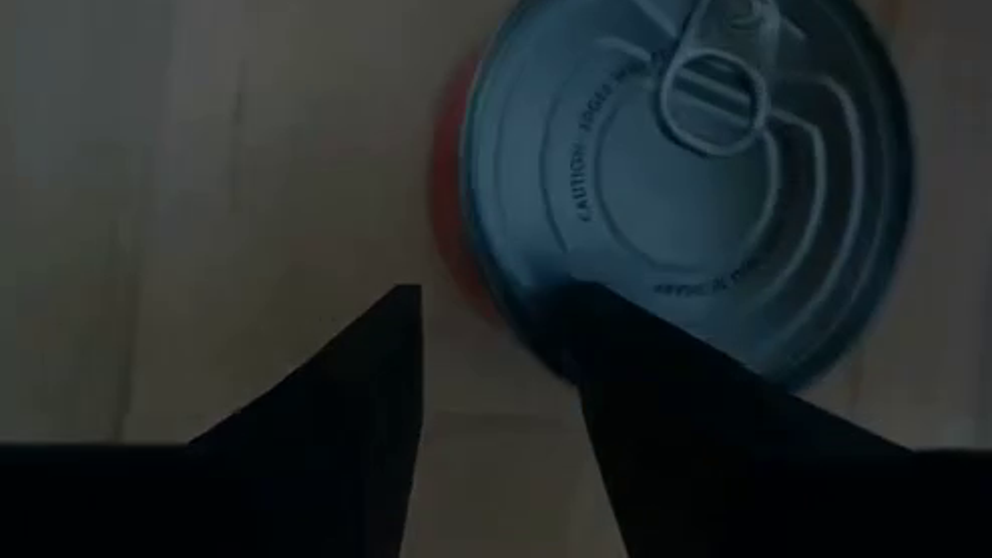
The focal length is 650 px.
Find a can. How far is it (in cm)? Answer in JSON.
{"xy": [681, 157], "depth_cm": 11.3}
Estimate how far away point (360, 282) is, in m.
0.130
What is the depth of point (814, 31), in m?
0.116
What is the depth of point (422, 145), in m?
0.132
